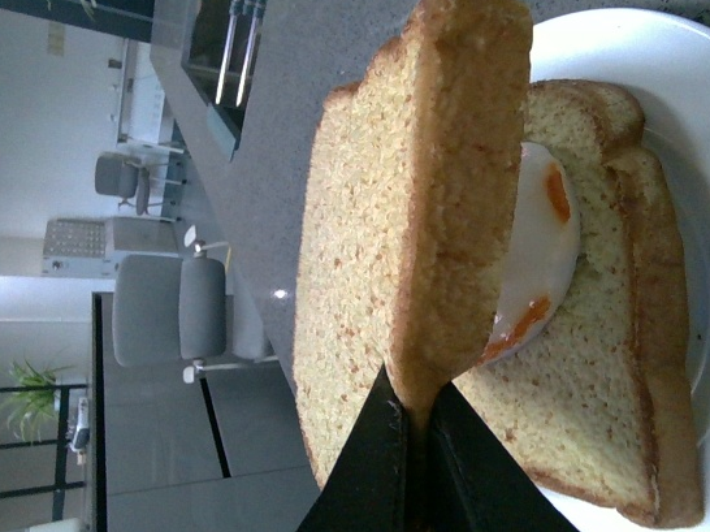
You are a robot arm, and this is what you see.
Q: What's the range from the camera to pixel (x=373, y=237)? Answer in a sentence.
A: Its depth is about 10cm.
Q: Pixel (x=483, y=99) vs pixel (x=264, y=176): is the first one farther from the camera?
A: no
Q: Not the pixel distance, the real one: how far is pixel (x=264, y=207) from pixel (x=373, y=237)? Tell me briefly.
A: Estimated: 46cm.
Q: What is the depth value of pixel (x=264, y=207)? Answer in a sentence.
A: The camera is 55cm from pixel (x=264, y=207).
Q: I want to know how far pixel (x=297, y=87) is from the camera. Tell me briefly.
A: Maybe 48cm.
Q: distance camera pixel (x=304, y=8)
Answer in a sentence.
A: It's about 47cm away.
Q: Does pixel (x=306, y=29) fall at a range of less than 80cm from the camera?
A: yes
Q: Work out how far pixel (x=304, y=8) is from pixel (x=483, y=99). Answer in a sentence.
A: The distance is about 45cm.
